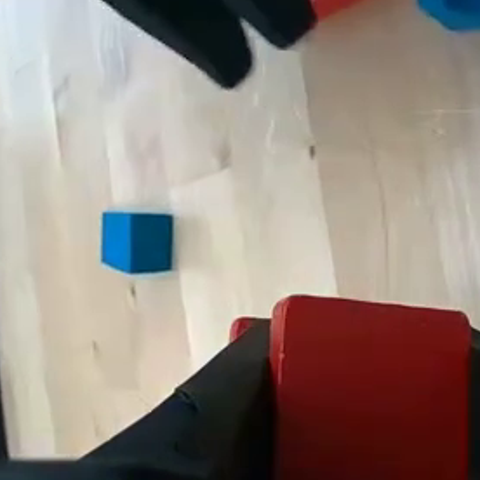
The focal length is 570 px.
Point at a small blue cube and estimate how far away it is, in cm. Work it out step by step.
Pixel: (138, 233)
Edge pixels: (135, 274), (138, 213)
Span in pixels = √((138 - 135)² + (274 - 213)²) = 61 px
Real span ≈ 3.0 cm
Depth = focal length · real span / span in pixels = 570 · 3.0 / 61 = 28.0 cm
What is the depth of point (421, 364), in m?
0.081
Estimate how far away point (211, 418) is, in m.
0.068
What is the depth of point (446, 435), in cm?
7.9
